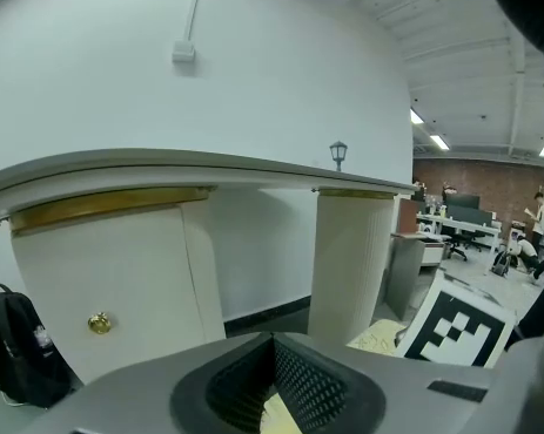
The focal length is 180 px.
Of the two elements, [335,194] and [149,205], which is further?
[335,194]

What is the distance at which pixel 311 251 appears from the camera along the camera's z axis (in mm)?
986

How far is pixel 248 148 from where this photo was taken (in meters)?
0.76

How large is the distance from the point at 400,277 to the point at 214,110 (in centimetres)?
174.6

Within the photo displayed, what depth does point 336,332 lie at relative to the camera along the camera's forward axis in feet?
1.95

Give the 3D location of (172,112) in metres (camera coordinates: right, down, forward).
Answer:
(-0.379, -0.418, 0.601)

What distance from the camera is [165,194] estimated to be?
20.8 cm

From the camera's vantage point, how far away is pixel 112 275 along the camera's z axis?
0.15 meters

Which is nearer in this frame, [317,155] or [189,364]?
[189,364]

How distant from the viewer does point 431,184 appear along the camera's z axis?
431.6 cm

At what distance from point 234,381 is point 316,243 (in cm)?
63.9

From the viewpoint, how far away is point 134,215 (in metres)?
0.17

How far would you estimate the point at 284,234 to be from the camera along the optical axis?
2.921ft

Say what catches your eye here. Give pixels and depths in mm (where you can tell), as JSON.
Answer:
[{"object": "white cabinet", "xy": [114, 285], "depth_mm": 153}, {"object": "black backpack", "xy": [14, 350]}]

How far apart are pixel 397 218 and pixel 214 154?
1791mm

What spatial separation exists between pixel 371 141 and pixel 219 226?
116.2 cm

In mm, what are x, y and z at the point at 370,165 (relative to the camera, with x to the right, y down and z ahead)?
(687, -377, 1155)

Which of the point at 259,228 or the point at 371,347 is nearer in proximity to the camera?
the point at 371,347
